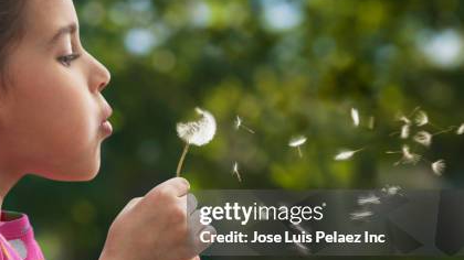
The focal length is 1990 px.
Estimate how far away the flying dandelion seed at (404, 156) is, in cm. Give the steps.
Endpoints: (386, 154), (418, 154)
Actual size: about 2.6 cm
Size in pixels = 418 - 386 = 32 px
Depth = focal length * actual size / size in pixels = 1990 * 2.6 / 32 = 161.7 cm
